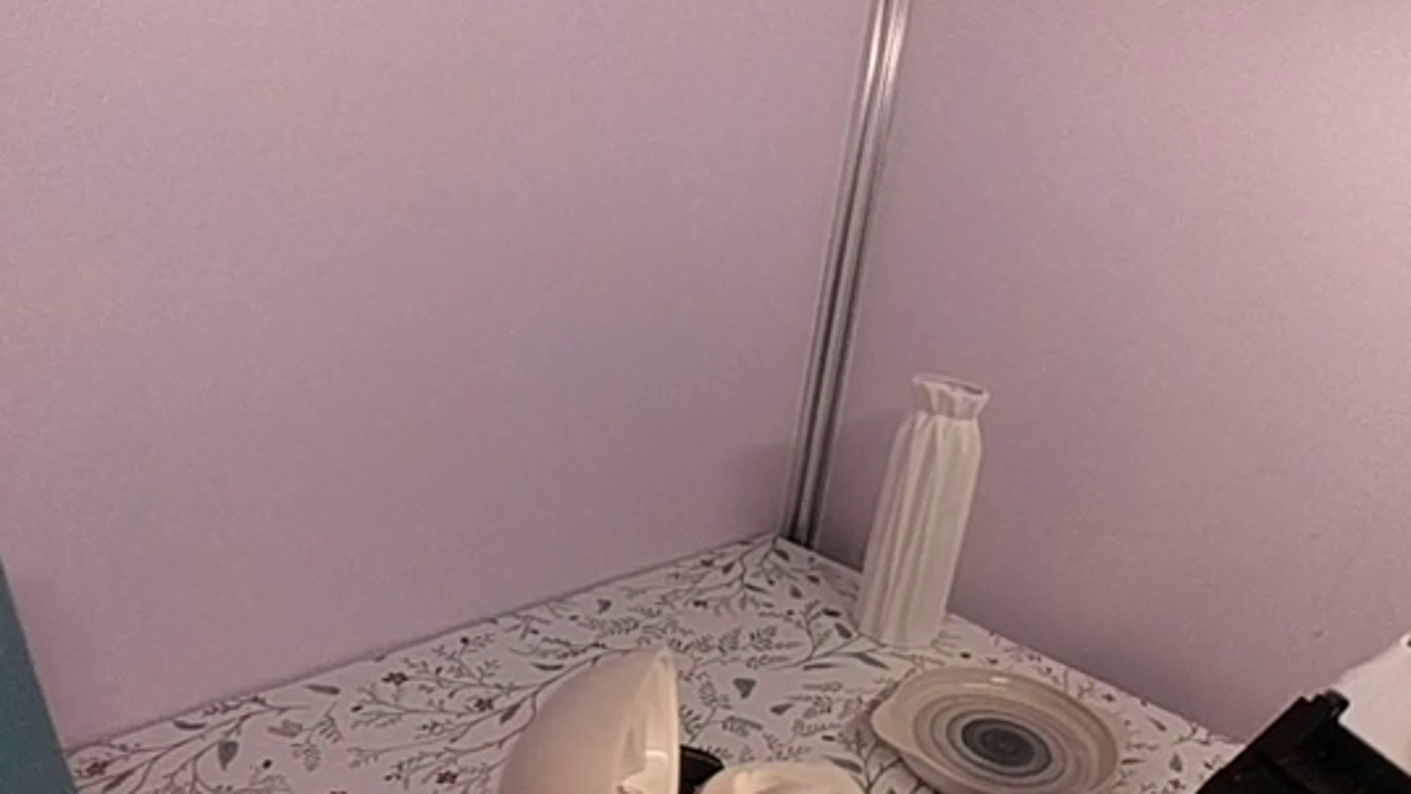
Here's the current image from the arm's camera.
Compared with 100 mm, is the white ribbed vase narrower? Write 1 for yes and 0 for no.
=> 1
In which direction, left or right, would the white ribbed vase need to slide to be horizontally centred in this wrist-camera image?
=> left
